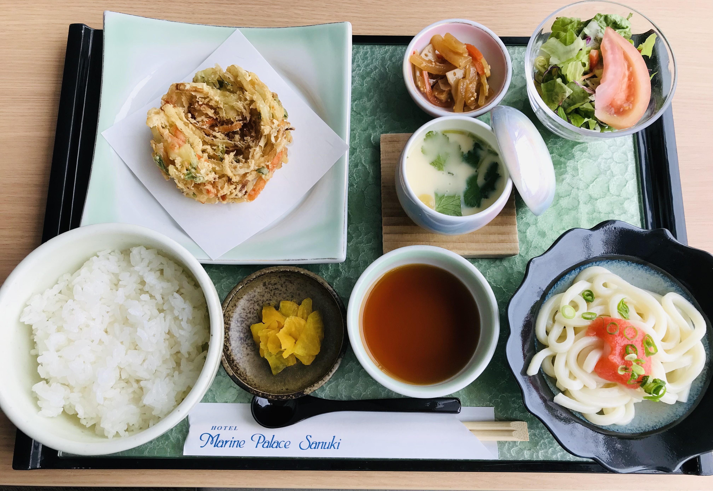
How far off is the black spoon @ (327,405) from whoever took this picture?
12.4 in
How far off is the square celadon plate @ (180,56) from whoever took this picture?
13.9 in
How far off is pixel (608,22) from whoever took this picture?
13.7 in
